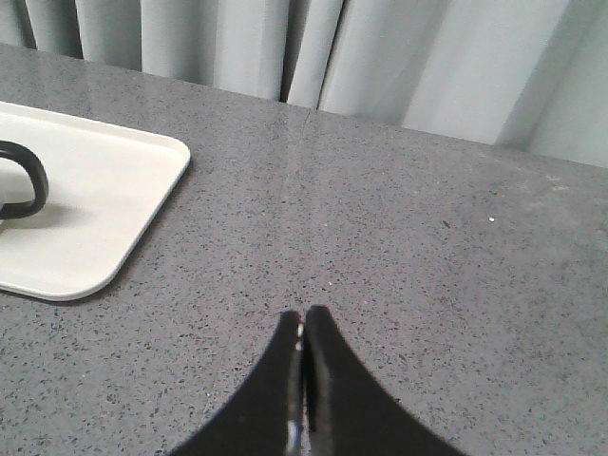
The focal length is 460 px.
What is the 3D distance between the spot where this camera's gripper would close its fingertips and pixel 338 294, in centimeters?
25.2

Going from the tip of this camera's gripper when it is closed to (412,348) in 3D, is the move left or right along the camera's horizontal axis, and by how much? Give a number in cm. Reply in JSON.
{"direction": "right", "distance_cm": 7.5}

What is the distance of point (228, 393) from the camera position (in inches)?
11.46

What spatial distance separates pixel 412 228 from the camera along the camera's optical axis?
445mm

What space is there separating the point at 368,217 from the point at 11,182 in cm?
32.3

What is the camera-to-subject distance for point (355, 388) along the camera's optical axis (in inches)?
3.06

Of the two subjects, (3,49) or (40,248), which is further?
(3,49)

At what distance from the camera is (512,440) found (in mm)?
292

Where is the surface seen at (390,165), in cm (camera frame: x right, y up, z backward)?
(9.5, 5.9, -52.8)

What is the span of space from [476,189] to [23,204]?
0.435 metres

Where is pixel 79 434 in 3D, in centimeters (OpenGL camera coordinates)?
(-12.7, -12.1, -26.1)

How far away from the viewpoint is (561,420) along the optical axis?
0.307 m

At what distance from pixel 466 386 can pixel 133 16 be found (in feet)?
1.907

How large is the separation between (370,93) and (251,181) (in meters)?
0.227

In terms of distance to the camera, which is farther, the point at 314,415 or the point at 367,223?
the point at 367,223

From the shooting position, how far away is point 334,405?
0.072m

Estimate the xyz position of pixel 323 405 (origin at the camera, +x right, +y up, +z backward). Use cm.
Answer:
(0.3, -3.0, -7.4)

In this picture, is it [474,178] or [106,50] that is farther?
[106,50]

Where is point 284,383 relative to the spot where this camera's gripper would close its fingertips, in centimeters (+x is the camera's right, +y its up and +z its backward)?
(-0.5, 0.4, 3.8)

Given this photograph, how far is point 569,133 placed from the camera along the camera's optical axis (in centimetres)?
60.1

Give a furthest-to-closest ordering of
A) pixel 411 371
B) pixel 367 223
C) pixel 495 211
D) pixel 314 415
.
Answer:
1. pixel 495 211
2. pixel 367 223
3. pixel 411 371
4. pixel 314 415

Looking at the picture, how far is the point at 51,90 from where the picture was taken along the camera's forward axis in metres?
0.557

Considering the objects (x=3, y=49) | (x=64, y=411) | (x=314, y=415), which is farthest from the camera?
(x=3, y=49)

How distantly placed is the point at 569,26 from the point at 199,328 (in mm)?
494

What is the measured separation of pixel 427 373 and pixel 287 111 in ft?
1.257

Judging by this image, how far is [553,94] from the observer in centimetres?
57.8

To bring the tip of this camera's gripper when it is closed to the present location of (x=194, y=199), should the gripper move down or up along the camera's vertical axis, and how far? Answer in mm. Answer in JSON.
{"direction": "up", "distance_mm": 49}
